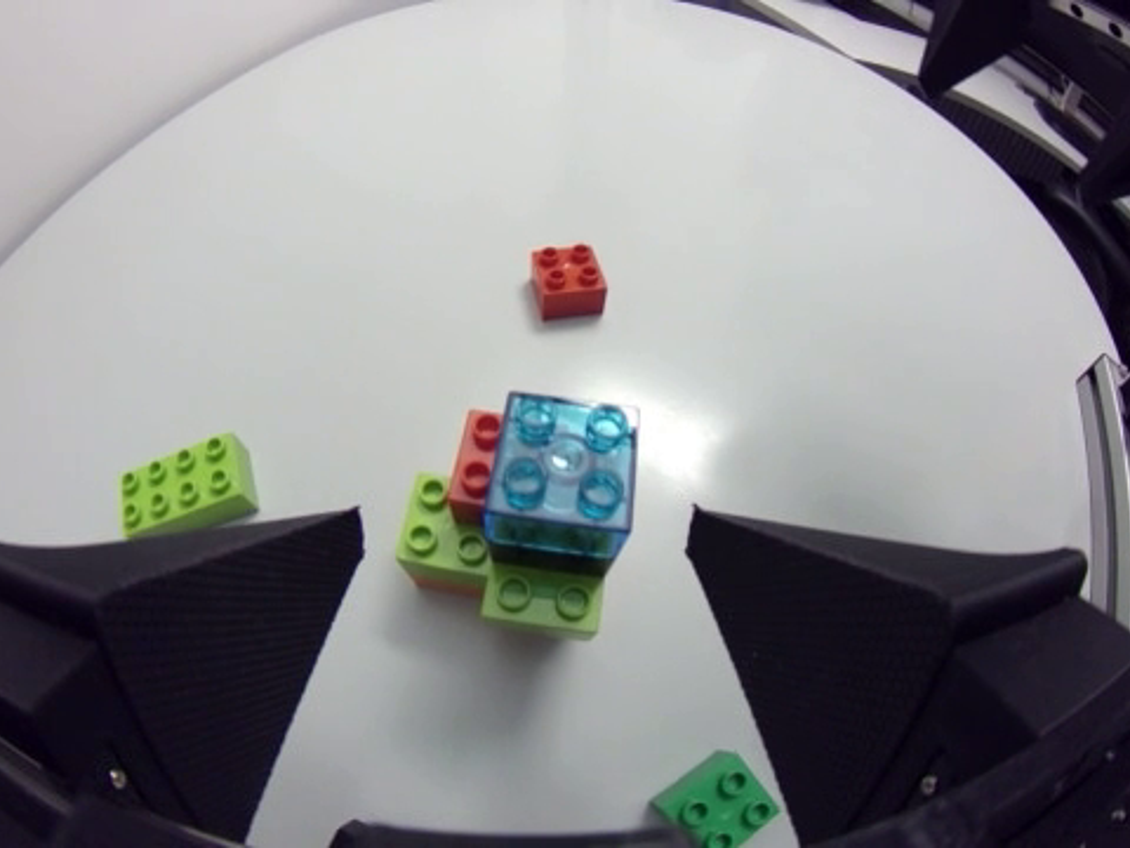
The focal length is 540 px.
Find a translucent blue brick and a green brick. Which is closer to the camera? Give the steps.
Translucent blue brick: at (559, 505), depth ≈ 11.0 cm
Green brick: at (537, 599), depth ≈ 13.4 cm
Comparison: 11.0 < 13.4
Closer to the camera: translucent blue brick
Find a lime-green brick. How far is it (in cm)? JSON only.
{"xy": [187, 493], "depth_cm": 18.6}
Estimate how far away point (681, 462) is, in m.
0.219
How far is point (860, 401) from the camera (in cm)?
23.6
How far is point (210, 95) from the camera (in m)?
0.458
